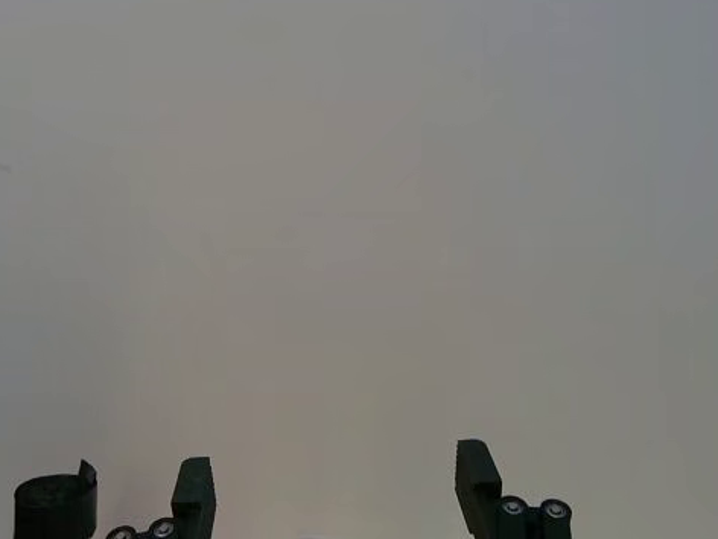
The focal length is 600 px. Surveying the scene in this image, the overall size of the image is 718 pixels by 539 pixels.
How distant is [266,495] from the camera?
480 millimetres

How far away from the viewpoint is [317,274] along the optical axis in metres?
0.439

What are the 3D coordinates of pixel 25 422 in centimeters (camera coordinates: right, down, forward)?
(-29.1, 13.3, 50.1)

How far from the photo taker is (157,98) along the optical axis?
0.433 meters

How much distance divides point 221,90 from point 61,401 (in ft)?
0.962

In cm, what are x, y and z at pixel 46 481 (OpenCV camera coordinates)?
(-20.1, 13.7, 37.1)

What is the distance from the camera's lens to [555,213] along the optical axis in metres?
0.407

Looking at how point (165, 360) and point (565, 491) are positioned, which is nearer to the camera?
point (565, 491)

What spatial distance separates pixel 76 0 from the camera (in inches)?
16.91

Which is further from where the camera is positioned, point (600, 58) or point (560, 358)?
point (560, 358)

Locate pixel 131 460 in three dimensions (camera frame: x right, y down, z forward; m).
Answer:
(-0.192, 0.162, 0.493)

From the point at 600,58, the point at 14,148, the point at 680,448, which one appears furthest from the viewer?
the point at 14,148

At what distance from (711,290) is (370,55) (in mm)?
271

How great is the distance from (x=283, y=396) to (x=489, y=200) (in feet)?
0.694

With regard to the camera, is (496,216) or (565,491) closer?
(496,216)

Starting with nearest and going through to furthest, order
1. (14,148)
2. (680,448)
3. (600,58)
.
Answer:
(600,58), (680,448), (14,148)

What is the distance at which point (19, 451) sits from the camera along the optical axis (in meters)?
0.507

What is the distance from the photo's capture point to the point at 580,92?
0.390 meters

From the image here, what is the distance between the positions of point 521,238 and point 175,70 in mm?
272

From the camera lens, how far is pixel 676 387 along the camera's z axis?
41.6cm

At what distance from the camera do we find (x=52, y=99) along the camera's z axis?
0.446 m

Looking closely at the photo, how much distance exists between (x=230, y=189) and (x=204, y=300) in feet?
0.291

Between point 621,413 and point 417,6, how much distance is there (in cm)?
30.9
